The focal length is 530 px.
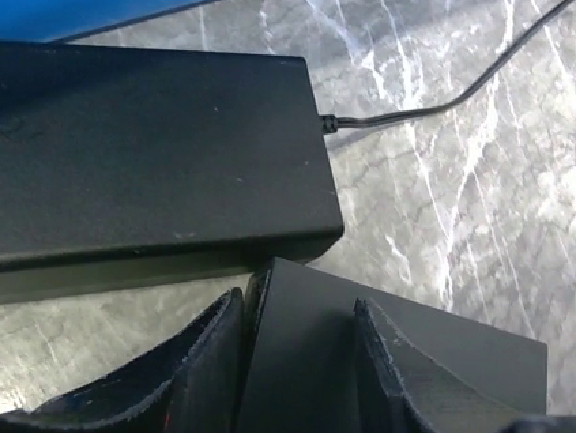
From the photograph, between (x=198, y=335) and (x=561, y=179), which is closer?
(x=198, y=335)

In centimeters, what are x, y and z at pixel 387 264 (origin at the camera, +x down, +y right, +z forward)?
(1.8, 3.6, 19.0)

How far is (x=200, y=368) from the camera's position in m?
0.094

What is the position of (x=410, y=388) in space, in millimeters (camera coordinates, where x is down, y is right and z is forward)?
(27, 19, 82)

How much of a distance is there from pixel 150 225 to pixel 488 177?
0.494 ft

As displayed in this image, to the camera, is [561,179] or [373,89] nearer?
[373,89]

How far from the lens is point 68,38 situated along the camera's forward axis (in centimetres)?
17.5

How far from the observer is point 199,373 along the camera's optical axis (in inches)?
3.63

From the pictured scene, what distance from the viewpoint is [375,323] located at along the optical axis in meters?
0.119

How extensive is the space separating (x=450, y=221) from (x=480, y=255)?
18mm

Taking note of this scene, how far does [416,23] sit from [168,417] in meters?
0.212

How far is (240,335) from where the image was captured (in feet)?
0.445

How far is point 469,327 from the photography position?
6.48 inches

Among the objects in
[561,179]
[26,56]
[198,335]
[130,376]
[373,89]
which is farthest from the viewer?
[561,179]

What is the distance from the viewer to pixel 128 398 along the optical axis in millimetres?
78

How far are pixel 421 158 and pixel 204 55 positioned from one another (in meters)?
0.100

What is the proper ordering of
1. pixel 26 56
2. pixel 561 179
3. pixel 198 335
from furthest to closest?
pixel 561 179 > pixel 26 56 > pixel 198 335

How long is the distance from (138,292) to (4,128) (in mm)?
57

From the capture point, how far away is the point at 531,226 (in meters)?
0.221

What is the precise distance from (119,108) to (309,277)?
66 millimetres

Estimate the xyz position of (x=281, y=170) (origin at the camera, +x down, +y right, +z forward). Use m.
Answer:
(-0.012, -0.002, 0.146)

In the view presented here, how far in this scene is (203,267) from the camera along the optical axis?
15.0 centimetres

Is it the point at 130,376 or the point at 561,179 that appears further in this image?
the point at 561,179
